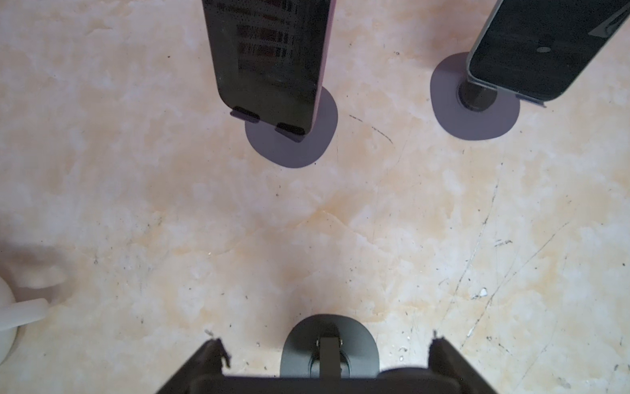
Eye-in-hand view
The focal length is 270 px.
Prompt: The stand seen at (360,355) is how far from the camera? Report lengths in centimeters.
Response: Close to 22.7 cm.

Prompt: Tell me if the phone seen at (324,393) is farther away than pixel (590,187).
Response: no

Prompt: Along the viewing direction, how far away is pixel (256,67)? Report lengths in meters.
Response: 0.169 m from the camera.

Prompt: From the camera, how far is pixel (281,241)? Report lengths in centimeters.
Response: I'd estimate 24.4 cm.

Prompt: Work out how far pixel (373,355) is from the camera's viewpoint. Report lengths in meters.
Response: Approximately 0.227 m.

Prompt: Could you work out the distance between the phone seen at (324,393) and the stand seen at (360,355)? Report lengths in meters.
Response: Just about 0.186 m.

